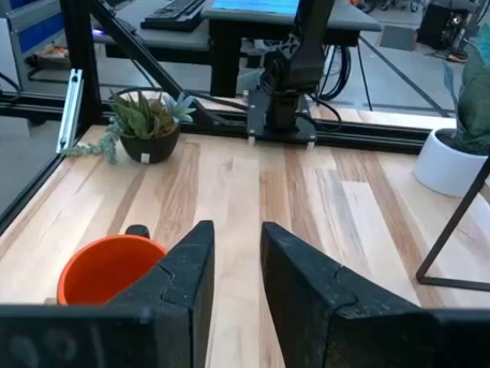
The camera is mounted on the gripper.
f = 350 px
Moving forward 40 centimeters along where it's aimed, does the hand stay short of the orange mug at (114, 261)? Answer: No
If I want the fingers aimed exactly at the orange mug at (114, 261), how do I shift them without going forward? In cm, please. Just the number. Positive means left and down. Answer: 8.7, 11.3
